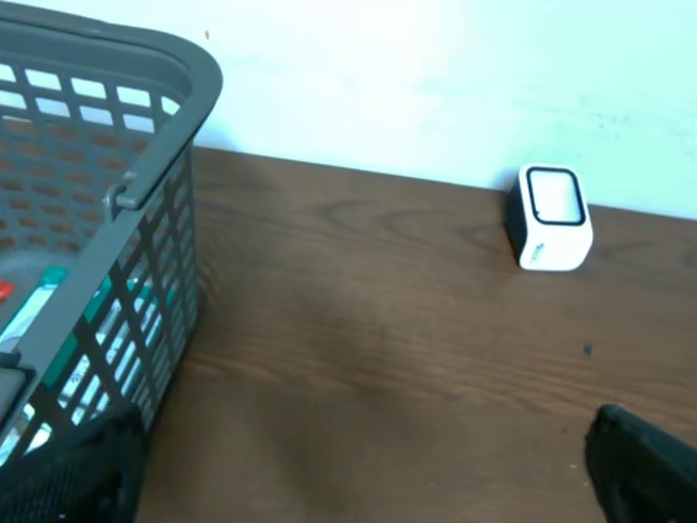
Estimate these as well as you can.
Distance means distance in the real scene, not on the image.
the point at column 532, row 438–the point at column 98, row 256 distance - 424 mm
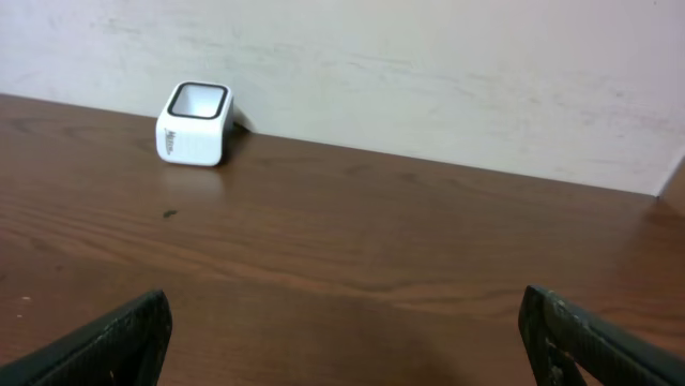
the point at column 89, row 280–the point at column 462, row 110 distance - 530 mm
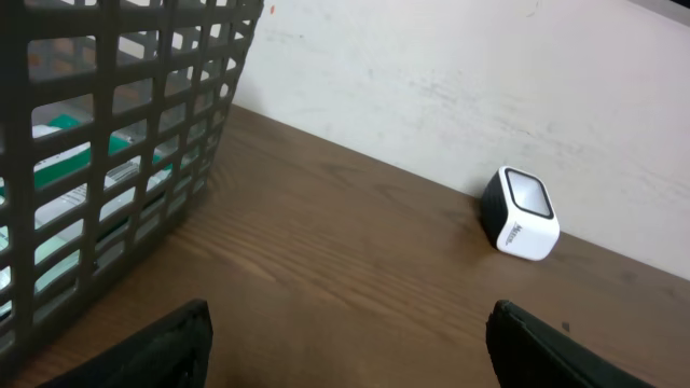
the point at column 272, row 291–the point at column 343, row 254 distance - 97 mm
